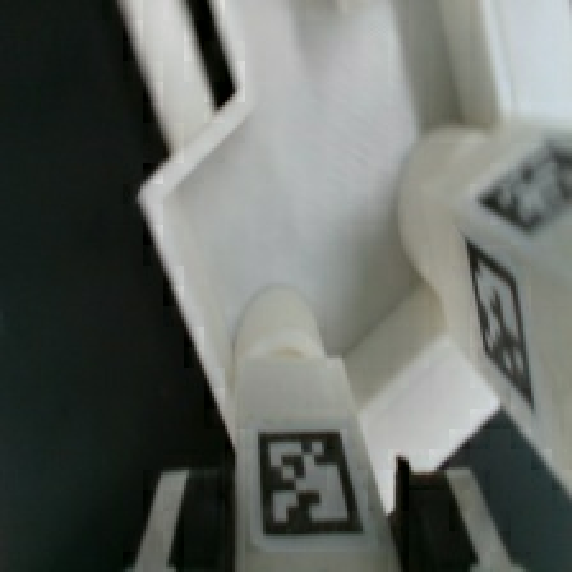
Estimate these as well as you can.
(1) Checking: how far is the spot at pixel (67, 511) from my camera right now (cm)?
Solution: 15.6 cm
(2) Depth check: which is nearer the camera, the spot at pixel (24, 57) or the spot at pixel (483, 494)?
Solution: The spot at pixel (24, 57)
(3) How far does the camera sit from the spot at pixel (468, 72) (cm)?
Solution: 13.5 cm
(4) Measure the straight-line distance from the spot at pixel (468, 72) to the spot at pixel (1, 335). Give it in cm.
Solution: 16.8 cm
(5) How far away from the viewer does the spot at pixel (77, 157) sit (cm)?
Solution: 13.5 cm
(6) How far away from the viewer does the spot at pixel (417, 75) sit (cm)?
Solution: 14.2 cm
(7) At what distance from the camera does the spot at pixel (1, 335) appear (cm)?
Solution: 14.2 cm
